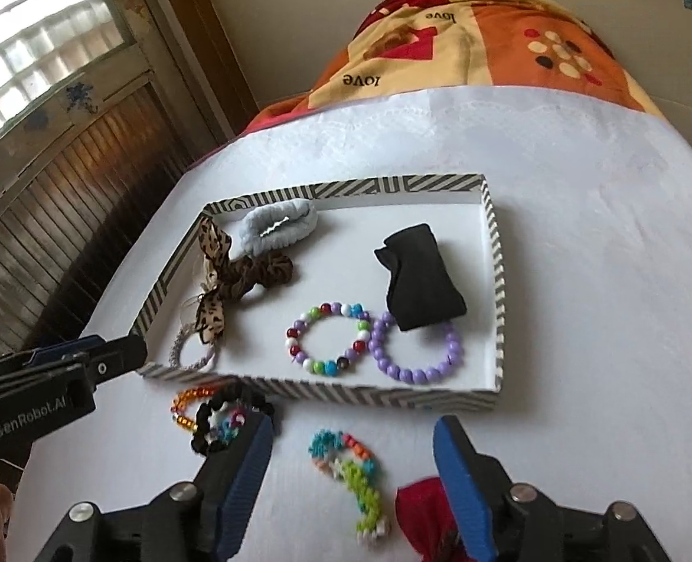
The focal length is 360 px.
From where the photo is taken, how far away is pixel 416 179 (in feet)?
1.147

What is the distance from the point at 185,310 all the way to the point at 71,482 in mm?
229

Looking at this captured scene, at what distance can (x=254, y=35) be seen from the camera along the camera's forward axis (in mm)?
681

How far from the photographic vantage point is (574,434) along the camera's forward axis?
185mm

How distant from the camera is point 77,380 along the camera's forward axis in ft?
0.329

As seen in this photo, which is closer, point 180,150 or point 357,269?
point 357,269

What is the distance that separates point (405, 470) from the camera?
0.202 meters

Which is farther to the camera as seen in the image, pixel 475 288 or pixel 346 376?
pixel 475 288

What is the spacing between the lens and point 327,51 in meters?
0.684

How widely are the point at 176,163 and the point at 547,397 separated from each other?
0.758 m

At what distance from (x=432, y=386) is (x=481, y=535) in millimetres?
175

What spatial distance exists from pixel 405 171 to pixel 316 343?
219 millimetres

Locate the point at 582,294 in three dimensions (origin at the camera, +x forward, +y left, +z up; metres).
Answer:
(0.251, -0.193, -0.005)

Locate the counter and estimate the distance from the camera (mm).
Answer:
[630, 309], 228 mm

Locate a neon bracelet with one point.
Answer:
(351,480)

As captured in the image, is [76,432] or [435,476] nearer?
[435,476]

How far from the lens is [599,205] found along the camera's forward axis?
0.307m

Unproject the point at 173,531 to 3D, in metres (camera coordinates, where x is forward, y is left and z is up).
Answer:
(0.055, 0.036, -0.050)

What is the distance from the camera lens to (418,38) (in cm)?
50.8
